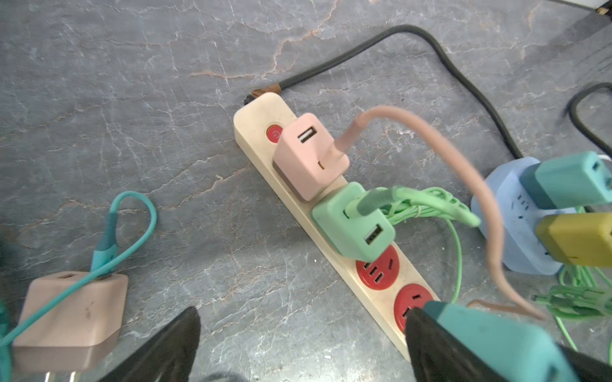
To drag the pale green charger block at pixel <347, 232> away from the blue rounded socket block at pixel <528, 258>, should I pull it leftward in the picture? Yes
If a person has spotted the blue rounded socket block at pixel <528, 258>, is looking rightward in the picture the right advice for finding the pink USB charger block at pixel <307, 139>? No
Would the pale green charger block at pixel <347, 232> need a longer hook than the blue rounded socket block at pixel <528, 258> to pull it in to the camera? No
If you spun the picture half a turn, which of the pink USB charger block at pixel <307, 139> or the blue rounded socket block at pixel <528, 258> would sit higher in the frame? The blue rounded socket block
